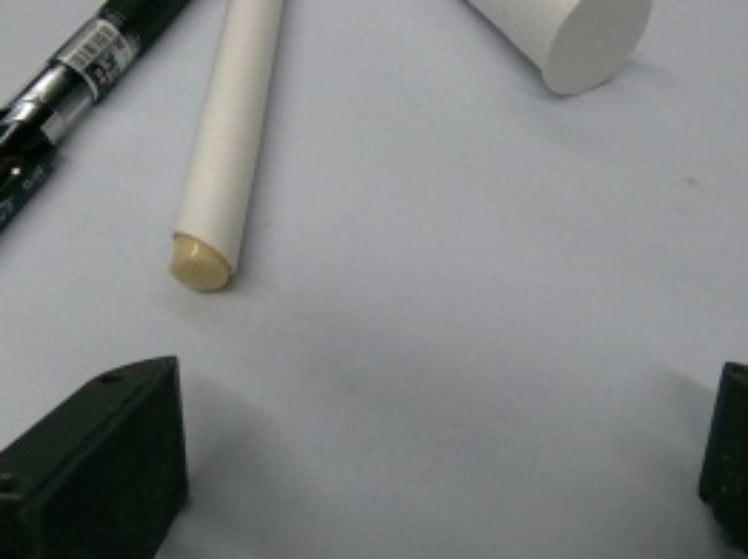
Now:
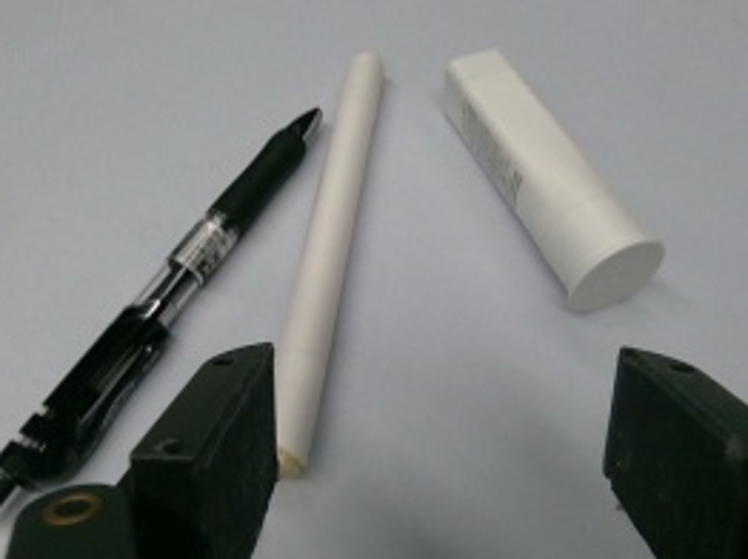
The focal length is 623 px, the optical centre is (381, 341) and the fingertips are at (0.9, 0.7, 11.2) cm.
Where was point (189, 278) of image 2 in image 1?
[79, 85]
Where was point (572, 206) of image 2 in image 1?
out of view
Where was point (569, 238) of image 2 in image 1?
[533, 3]
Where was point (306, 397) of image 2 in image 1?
[234, 190]
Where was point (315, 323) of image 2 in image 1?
[240, 108]
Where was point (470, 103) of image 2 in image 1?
out of view
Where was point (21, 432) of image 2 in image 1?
out of view
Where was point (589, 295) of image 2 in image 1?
[566, 67]
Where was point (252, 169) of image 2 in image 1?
out of view
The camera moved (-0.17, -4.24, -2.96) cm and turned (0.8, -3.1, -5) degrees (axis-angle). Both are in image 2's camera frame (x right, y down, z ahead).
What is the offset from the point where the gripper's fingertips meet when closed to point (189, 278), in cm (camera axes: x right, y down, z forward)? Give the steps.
In image 1: (79, 85)
Lens distortion: small
Without the rotation = (79, 85) rotated by (-0.8, 3.1, 5) degrees = (143, 78)
Disparity in y = 78 - 278 = -200 px
Pixels from centre = 78 - 341 = -263 px
Depth = (focal length × move down - pixels from centre × move ahead) / disparity = (623 × (-4.24) - (-263) × (-2.96)) / (-200) = (-2641.52 - 778.48) / (-200) = -3420 / (-200) = 17.1 cm
Right of the camera = (x - centre x) × depth / focal length = (189 - 381) × 17.1 / 623 = -5.3 cm
Down from the camera = (y - centre y) × depth / focal length = (278 - 341) × 17.1 / 623 = -1.7 cm
Offset = (right, down, depth) - fingertips = (-5.3, -1.7, 17.1) - (0.9, 0.7, 11.2) = (-6.2, -2.4, 5.9) cm
Between the fingers? no
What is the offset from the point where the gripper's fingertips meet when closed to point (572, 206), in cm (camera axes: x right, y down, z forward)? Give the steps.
In image 1: out of view, so can't triangulate
Estimated depth ≈ 16.1 cm
Right of the camera = (x - centre x) × depth / focal length = (572 - 381) × 16.1 / 623 = 4.9 cm
Down from the camera = (y - centre y) × depth / focal length = (206 - 341) × 16.1 / 623 = -3.5 cm
Offset = (right, down, depth) - fingertips = (4.9, -3.5, 16.1) - (0.9, 0.7, 11.2) = (4.0, -4.2, 4.9) cm
Between the fingers? no
